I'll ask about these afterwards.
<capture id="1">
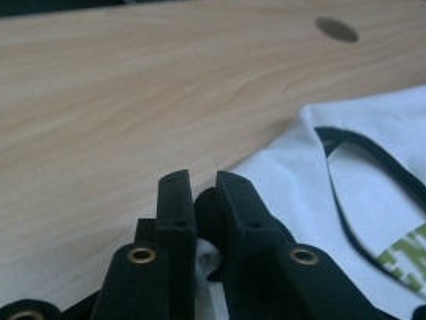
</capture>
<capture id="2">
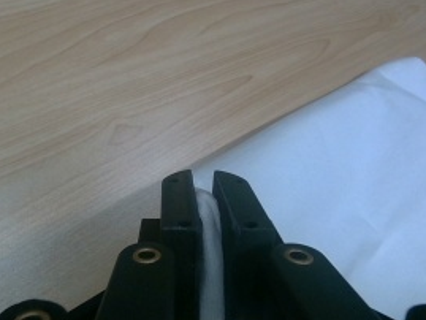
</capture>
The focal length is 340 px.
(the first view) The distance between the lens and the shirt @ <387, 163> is 9.4 in.
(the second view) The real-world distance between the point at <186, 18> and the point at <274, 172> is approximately 5.3 in.
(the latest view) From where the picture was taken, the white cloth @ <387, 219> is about 7.8 in away.
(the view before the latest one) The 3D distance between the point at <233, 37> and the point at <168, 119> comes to 5.3 in.
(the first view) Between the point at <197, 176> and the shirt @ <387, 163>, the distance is 5.0 in.
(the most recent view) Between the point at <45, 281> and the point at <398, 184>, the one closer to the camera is the point at <45, 281>.
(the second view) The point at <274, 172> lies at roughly 7.3 in from the camera.
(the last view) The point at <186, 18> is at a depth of 9.8 in.
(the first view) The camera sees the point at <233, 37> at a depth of 12.5 in.
